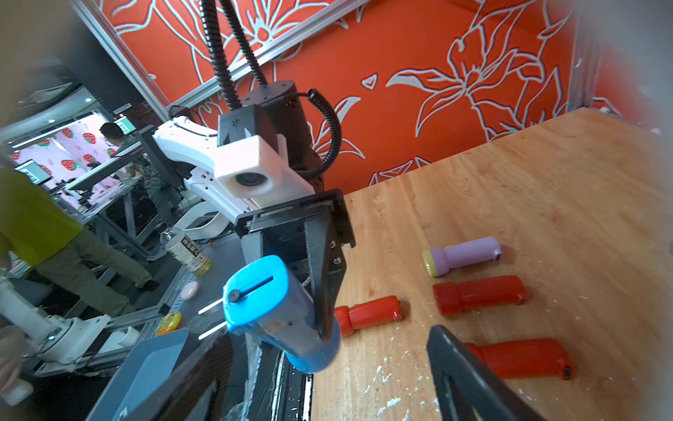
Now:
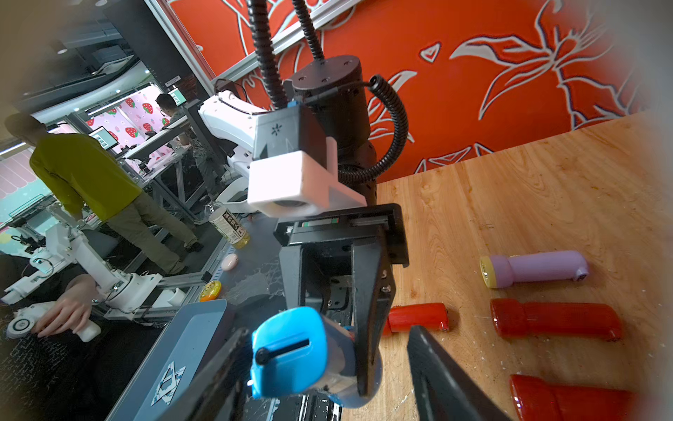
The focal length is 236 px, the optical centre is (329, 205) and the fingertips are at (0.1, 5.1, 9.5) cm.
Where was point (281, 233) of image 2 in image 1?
[242, 227]
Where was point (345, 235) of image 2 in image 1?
[298, 216]
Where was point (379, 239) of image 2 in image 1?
[326, 214]
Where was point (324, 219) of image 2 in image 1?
[279, 208]
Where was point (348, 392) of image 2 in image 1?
[312, 346]
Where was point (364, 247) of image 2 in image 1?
[314, 221]
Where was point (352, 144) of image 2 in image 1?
[297, 155]
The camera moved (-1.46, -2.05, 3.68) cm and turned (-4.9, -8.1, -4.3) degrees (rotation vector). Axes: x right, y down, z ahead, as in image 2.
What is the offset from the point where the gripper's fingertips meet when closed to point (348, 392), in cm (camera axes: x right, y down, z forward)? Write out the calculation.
Same point in image 1: (312, 346)
Lens distortion: small
Without the rotation = (312, 346) rotated by (4.9, 8.1, 4.3) degrees = (336, 319)
Disparity in y = 319 - 392 = -73 px
Pixels from centre = 319 - 205 = 114 px
Depth = (focal length · move down - pixels from centre · move ahead) / disparity = (236 · (-2.05) - 114 · 3.68) / (-73) = (-483.8 - 419.52) / (-73) = -903.32 / (-73) = 12.4 cm
Right of the camera ≈ 1.0 cm
Down from the camera ≈ 9.2 cm
From the fingertips = (right, down, depth) - fingertips = (1.0, 9.2, 12.4) - (0.1, 5.1, 9.5) = (0.9, 4.1, 2.9) cm
Between the fingers? no
